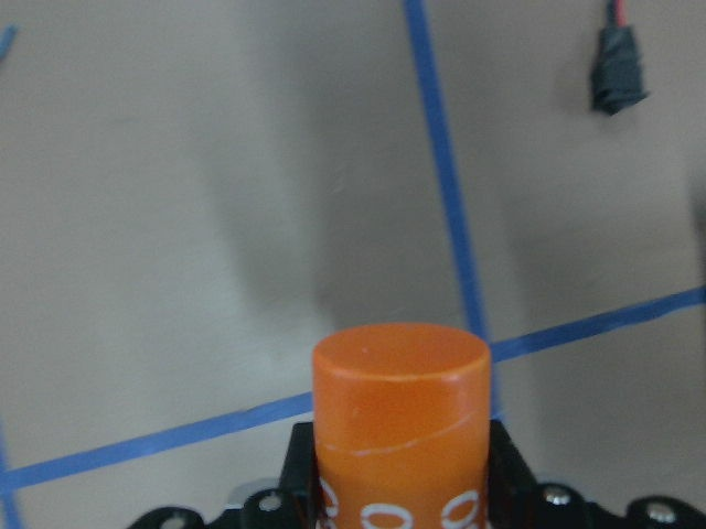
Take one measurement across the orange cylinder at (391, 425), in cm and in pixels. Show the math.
Actual size ~ 4.5 cm
Endpoints: (314, 425), (488, 425)
Apparent size = 488 - 314 = 174 px
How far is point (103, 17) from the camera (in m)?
0.24
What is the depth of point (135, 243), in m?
0.25
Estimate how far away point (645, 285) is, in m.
0.26
